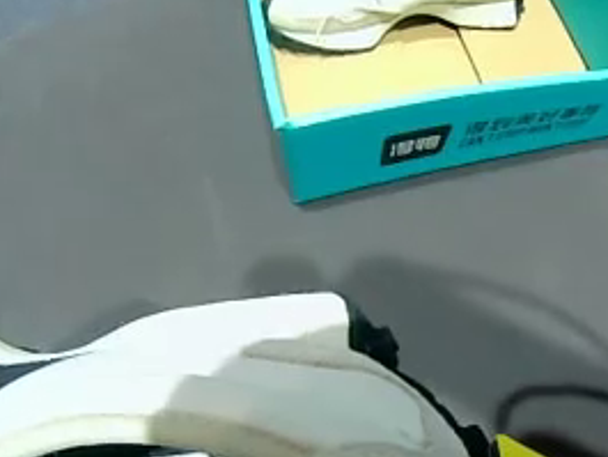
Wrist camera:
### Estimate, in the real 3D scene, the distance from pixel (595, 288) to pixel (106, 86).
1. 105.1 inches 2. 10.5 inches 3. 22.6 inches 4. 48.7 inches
3. 22.6 inches

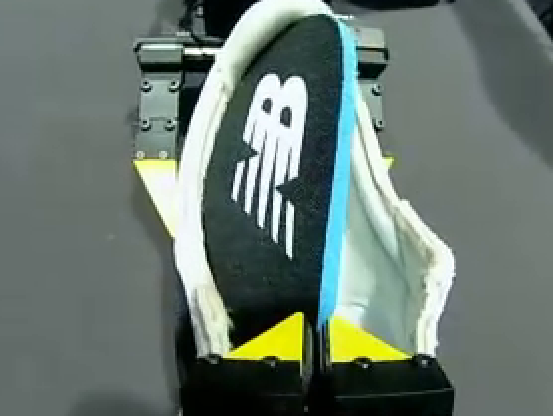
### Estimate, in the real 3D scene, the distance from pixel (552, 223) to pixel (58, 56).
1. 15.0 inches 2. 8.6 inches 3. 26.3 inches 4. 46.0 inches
1. 15.0 inches

